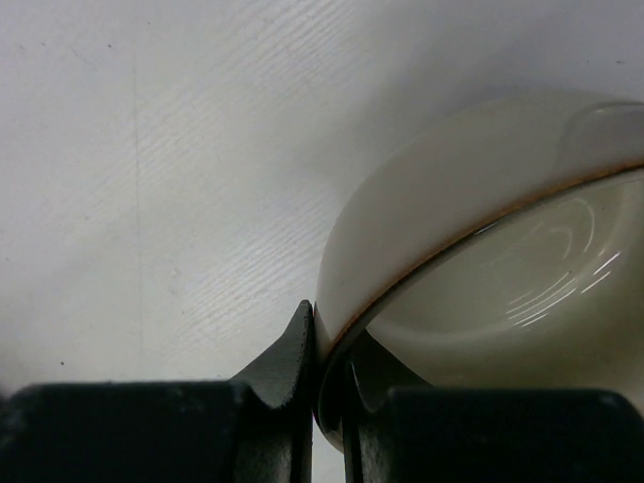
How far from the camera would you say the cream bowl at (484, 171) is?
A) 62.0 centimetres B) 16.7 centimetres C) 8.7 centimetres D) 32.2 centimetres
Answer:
C) 8.7 centimetres
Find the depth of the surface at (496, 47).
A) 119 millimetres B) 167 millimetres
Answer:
B) 167 millimetres
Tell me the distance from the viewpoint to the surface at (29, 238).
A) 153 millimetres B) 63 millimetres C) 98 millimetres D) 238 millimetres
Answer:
D) 238 millimetres
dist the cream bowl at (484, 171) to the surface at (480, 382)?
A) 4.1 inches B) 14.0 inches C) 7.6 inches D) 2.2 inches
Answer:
A) 4.1 inches
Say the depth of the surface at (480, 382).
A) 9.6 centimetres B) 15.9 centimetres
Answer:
B) 15.9 centimetres
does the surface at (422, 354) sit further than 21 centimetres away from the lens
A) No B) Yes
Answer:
A) No
